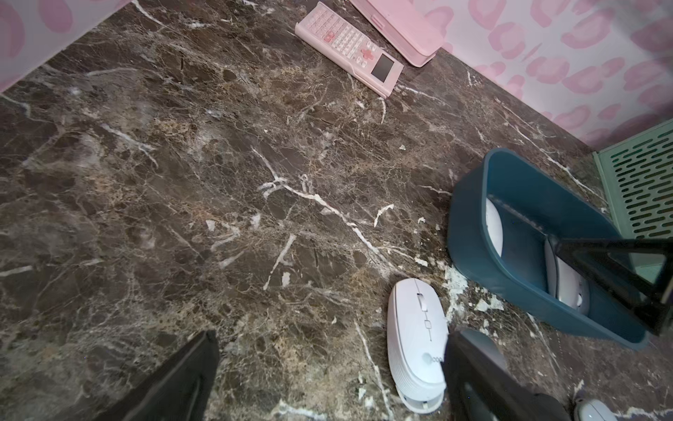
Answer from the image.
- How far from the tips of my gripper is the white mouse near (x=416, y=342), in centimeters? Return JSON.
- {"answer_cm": 15}
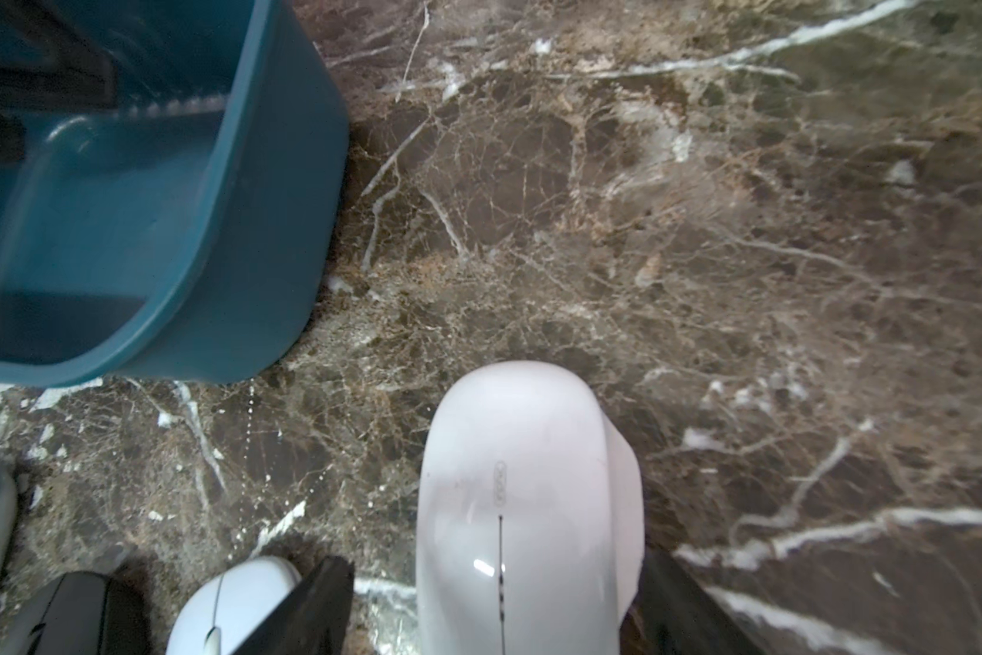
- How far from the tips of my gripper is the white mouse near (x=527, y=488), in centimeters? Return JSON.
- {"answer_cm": 2}
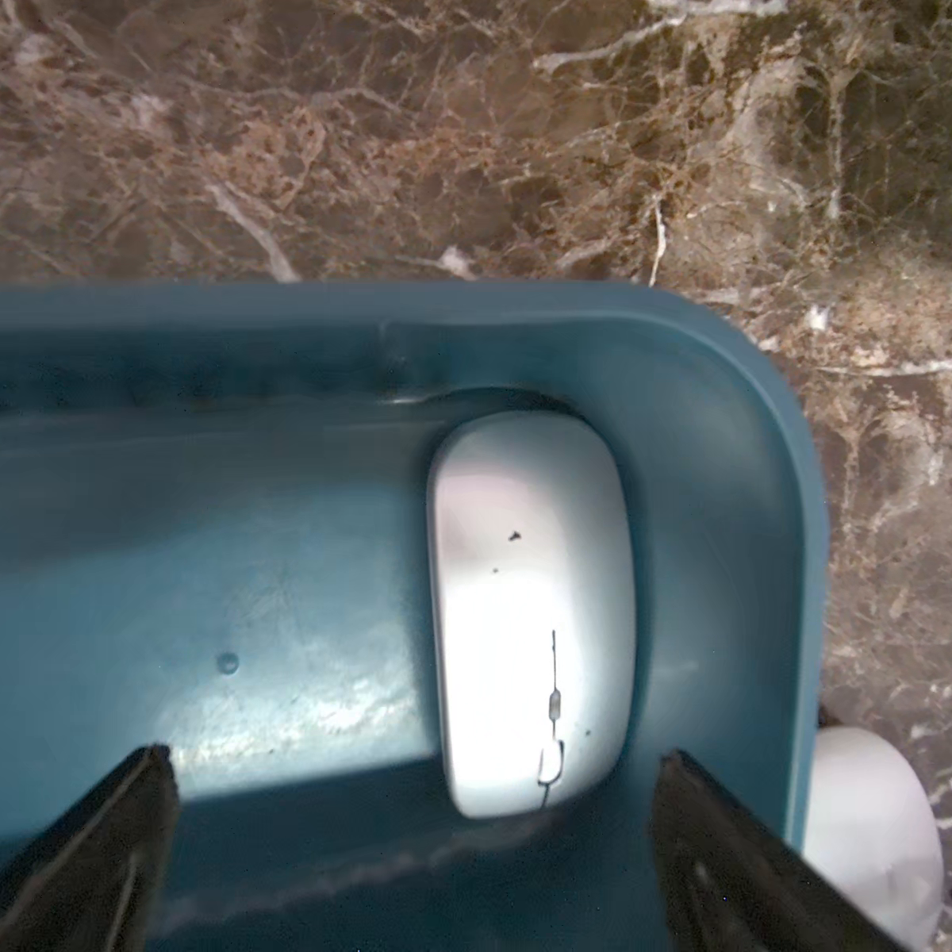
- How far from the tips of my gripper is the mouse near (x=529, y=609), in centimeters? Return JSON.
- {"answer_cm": 5}
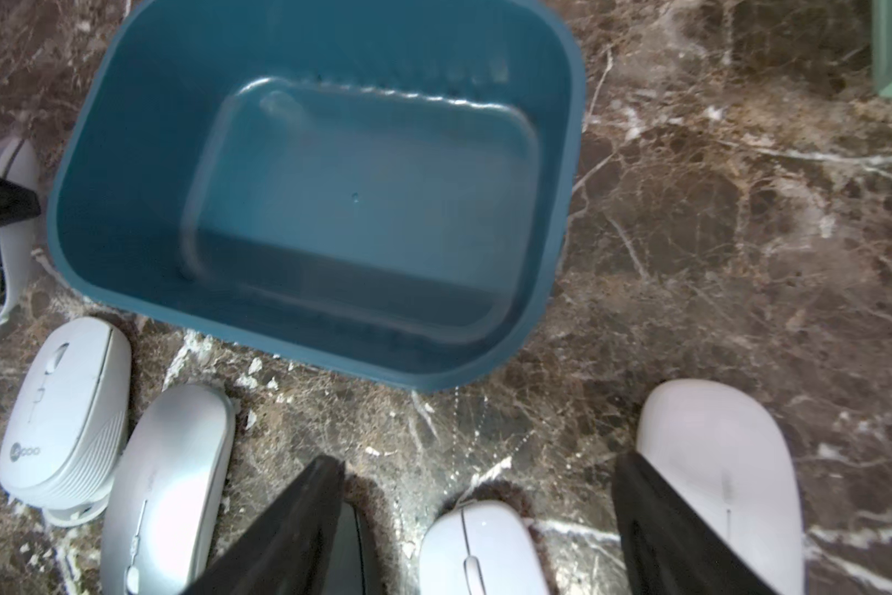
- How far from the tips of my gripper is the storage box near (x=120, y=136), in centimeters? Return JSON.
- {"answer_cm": 25}
